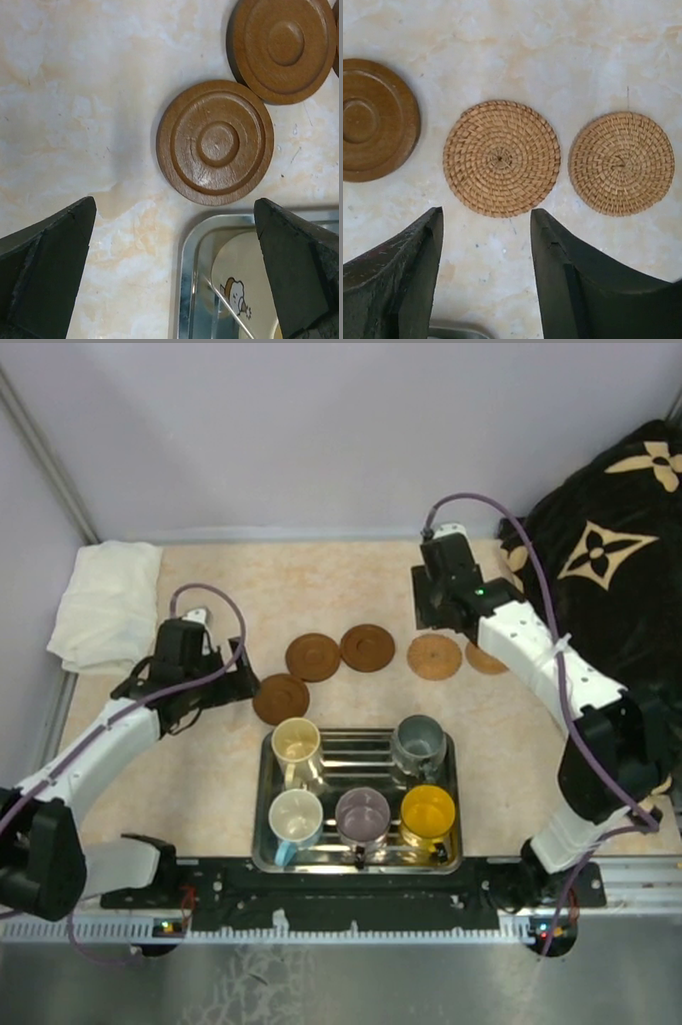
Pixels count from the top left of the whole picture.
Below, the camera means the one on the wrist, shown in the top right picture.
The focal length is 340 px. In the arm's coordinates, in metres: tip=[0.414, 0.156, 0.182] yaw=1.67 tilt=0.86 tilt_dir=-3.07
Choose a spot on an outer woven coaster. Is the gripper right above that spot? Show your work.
Outer woven coaster: at (619, 163)
Where the gripper would land: (483, 186)
Error right in the picture ≈ 0.127 m
Error up in the picture ≈ 0.022 m
Picture right, in the arm's axes = (cos(yaw), sin(yaw)) = (cos(1.67), sin(1.67)) = (-0.099, 0.995)
Picture up, in the arm's axes = (-sin(yaw), cos(yaw)) = (-0.995, -0.099)
Move = error right * picture right + error up * picture up = 0.127 * (-0.099, 0.995) + 0.022 * (-0.995, -0.099) = (-0.034, 0.124) m
New position = tip + move = (0.414, 0.156) + (-0.034, 0.124) = (0.380, 0.280) m
Length of the move = sqrt((-0.034)^2 + 0.124^2) = 0.129 m
Lined up (within 0.02 m)? 0.129 >= 0.02, so no
